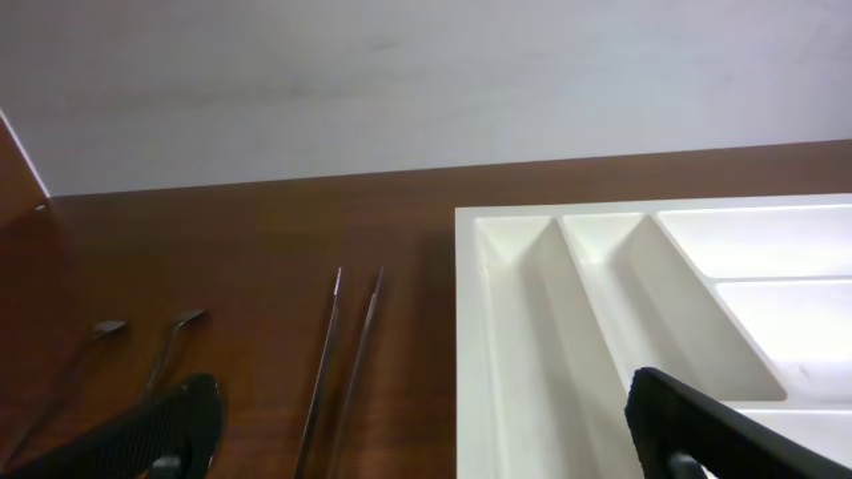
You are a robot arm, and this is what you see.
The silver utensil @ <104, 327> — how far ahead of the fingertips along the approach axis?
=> Approximately 8.9 in.
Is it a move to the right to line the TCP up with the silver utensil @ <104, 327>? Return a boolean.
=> False
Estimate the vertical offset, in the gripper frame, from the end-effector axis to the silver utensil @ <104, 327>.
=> 6.2 in down.
